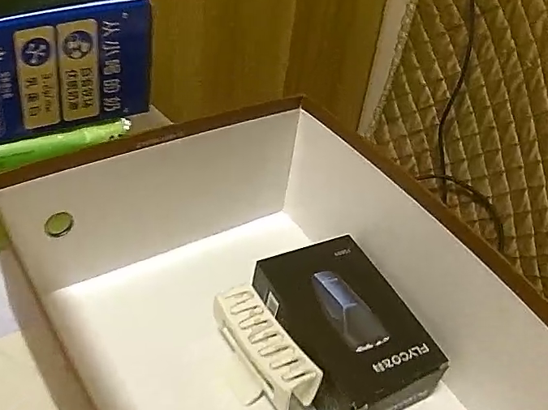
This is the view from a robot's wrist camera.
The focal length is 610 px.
Could you work out the distance between the black Flyco package seen at (350, 332) and the white-lined cardboard box seen at (151, 158)?
Approximately 17.0 cm

Determine the length of the white ribbed clip seen at (269, 348).
Approximately 8.9 cm

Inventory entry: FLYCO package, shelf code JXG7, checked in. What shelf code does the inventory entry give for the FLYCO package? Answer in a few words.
Shelf code JXG7

What's the minimum gripper opening that fits around the white ribbed clip seen at (269, 348)?
Approximately 3.2 cm

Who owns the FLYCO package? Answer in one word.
Unknown

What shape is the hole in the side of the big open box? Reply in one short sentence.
The hole is round.

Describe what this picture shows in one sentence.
An open box with a white inside holds a black FLYCO package and a slotted off-white plastic piece, with a blue carton and quilted fabric nearby.

